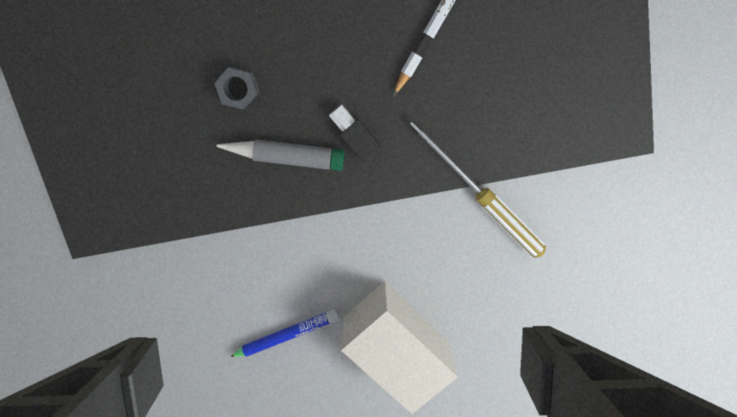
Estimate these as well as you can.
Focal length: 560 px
Tell me the along-axis distance from the gripper's tips to the block at (x=398, y=347). Use cm.
24.7cm

Tell me the along-axis distance from the gripper's tips to the pen at (x=288, y=334). Use cm.
29.0cm

Tell me the along-axis distance from the gripper's tips to the nut at (x=226, y=93). Use cm.
28.4cm

Tell me the along-axis distance from the gripper's tips to the pencil at (x=424, y=43). Use cm.
28.4cm

